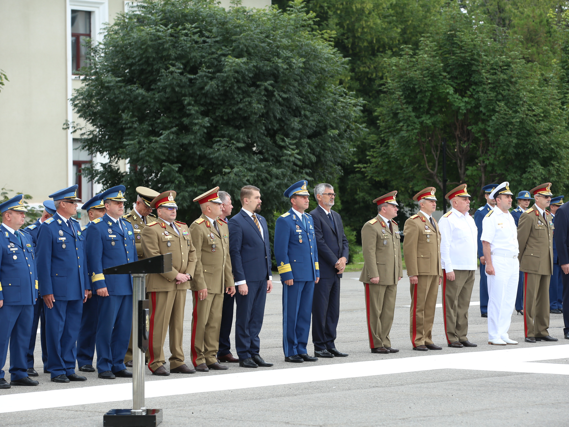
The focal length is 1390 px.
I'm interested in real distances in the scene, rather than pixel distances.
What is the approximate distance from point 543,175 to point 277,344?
107ft

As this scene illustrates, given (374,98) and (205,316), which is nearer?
(205,316)

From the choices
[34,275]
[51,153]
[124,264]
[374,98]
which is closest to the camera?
[124,264]

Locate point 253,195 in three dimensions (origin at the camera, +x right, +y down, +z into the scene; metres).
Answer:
(-0.39, -0.22, 17.38)

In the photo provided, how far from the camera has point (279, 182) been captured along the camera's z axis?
144 ft

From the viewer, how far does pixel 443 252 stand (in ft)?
64.0

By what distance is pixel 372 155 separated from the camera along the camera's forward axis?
63.0 meters

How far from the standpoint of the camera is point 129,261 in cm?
1628

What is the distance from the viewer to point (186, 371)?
628 inches

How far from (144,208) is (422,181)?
131 feet

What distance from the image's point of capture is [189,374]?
15837 mm

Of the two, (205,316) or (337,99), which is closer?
(205,316)

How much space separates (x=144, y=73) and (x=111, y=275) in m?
28.9

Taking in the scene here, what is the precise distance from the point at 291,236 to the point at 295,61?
27.5 metres

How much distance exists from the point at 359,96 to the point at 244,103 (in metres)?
28.0

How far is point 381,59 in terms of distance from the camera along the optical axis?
229ft

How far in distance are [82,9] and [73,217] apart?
131 feet

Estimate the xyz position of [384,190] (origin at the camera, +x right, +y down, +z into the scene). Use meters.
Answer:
(5.21, -1.21, 72.60)

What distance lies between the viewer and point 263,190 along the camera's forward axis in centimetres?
4414

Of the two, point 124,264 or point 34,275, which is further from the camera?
point 34,275

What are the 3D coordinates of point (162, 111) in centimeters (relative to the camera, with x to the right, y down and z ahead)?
(-389, -326, 4434)

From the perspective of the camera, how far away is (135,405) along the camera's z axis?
36.7 feet

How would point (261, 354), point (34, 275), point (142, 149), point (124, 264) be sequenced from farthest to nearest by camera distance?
point (142, 149) → point (261, 354) → point (34, 275) → point (124, 264)
